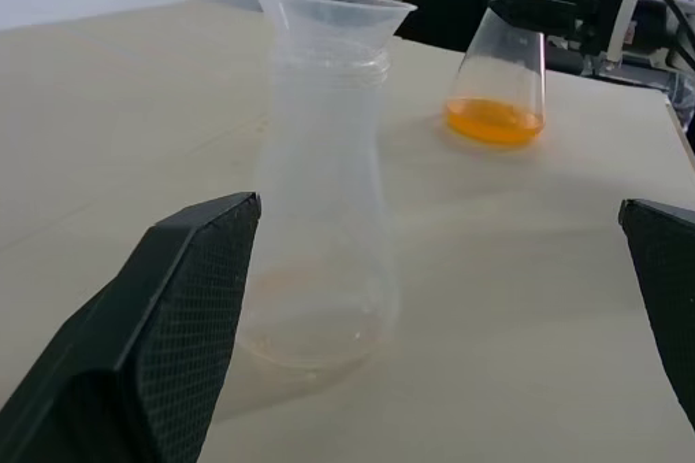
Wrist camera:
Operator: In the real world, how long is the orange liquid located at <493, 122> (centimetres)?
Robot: 8.2
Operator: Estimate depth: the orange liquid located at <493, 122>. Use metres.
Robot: 0.449
